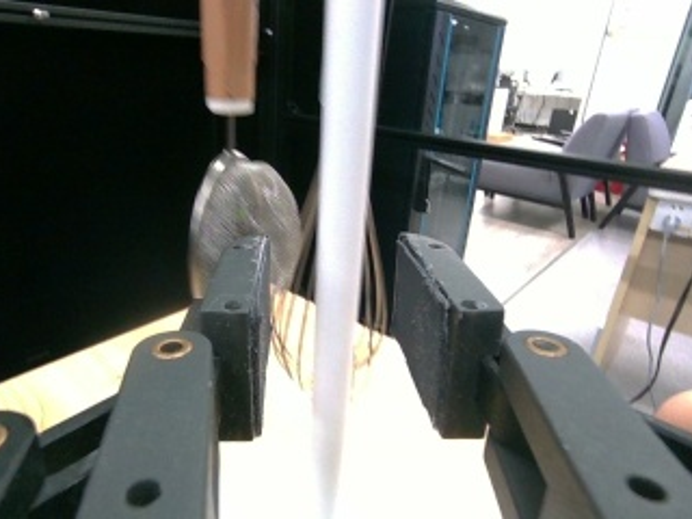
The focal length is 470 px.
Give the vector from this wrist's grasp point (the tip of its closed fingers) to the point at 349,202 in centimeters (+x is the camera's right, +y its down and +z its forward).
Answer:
(0.2, -2.9, 6.9)

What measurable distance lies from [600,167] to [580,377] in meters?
1.076

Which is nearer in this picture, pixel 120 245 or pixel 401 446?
pixel 401 446

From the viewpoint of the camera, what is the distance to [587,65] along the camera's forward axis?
14.556 ft

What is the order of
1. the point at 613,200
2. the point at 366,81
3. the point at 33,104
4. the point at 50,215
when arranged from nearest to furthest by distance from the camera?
the point at 366,81
the point at 33,104
the point at 50,215
the point at 613,200

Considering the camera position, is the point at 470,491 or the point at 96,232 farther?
the point at 96,232

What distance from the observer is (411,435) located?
1.416 ft

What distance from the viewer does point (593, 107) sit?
450.6cm

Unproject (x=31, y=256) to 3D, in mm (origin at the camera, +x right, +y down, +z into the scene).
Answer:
(-759, -8, 1067)

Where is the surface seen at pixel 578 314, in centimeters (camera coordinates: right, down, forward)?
(101.0, 24.1, 214.4)

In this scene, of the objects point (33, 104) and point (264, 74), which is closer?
point (33, 104)

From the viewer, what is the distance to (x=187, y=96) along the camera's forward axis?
4.097ft

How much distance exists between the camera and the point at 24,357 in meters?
1.135

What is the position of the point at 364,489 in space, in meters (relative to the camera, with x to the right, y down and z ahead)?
(0.013, 0.176, 0.360)

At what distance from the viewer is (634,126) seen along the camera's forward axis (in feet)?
9.372

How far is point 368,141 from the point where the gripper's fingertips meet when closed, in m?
0.081

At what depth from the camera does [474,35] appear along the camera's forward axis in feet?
5.342

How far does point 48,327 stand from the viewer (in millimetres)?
1155

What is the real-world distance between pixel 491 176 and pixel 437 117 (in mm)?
1612

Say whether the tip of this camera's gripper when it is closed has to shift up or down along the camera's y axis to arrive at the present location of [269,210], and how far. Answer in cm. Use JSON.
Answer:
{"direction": "up", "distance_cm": 2.5}

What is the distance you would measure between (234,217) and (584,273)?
273.9 cm

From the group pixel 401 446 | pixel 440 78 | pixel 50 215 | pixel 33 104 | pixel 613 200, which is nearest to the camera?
pixel 401 446

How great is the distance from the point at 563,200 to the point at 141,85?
2.567 metres

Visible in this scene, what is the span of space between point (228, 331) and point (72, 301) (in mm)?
1320

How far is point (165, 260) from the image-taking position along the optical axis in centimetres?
136.8

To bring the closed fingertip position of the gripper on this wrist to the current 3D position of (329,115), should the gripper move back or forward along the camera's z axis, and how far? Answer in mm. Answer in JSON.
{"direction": "forward", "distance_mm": 58}

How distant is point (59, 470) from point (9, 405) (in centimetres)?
46.5
